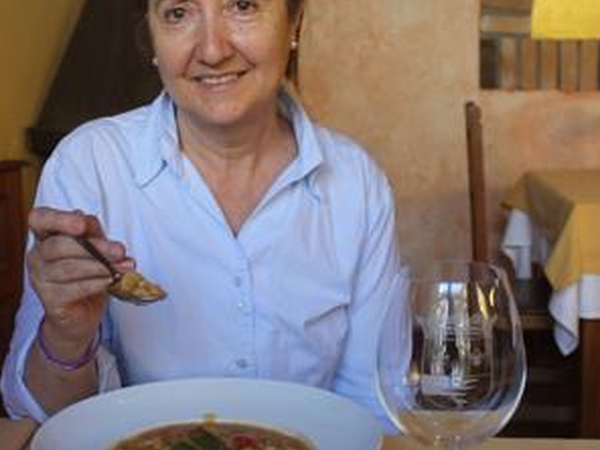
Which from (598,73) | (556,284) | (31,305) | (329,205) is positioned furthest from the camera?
(598,73)

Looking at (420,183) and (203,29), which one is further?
(420,183)

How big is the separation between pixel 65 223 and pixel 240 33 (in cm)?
51

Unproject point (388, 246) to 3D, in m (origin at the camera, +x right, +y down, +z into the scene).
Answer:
(0.13, 0.03, 1.58)

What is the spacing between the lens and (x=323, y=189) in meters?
1.57

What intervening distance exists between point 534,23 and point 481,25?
8.3 inches

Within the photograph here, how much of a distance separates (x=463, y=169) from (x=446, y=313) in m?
3.65

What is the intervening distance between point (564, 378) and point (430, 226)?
1.24 meters

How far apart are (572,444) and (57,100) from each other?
317cm

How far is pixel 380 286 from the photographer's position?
155 cm

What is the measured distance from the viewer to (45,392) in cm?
128

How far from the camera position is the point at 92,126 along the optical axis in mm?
1593

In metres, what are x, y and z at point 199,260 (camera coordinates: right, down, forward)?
(-0.14, 0.05, 1.52)

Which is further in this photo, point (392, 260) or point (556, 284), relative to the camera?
point (556, 284)

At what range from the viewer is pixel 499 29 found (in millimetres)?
4377

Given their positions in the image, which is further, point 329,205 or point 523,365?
point 329,205

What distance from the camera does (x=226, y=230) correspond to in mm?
1518

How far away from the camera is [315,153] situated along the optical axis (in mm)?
1572

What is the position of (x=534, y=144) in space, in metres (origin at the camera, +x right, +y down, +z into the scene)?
(0.94, -0.32, 4.43)

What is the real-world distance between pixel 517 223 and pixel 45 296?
2720 mm

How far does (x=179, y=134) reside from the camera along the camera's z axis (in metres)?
1.60

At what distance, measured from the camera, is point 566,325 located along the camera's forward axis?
288cm

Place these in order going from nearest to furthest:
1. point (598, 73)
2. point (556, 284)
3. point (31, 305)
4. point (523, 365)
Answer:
1. point (523, 365)
2. point (31, 305)
3. point (556, 284)
4. point (598, 73)
